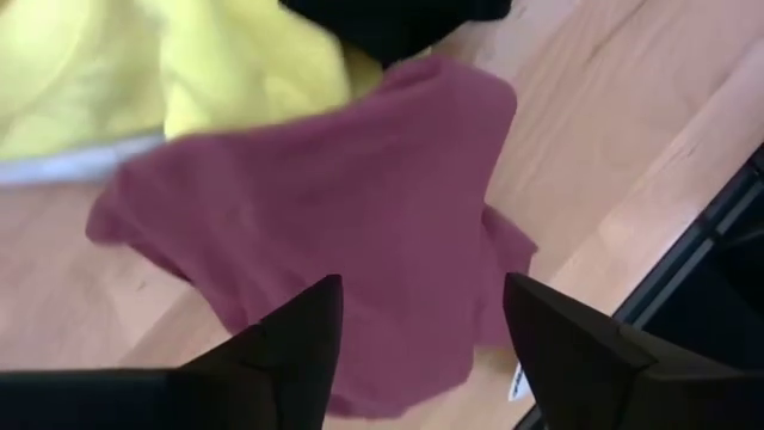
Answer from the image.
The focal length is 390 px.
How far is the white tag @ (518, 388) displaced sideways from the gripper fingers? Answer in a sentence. It's 2.6 inches right.
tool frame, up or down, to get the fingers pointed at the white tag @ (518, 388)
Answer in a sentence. You'd move down.
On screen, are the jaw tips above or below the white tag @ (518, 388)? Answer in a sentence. The jaw tips appear above the white tag @ (518, 388) in the picture.
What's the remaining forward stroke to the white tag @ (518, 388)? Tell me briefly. Approximately 3.0 inches.
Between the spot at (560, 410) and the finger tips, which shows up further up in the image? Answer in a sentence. The finger tips are further up in the image.
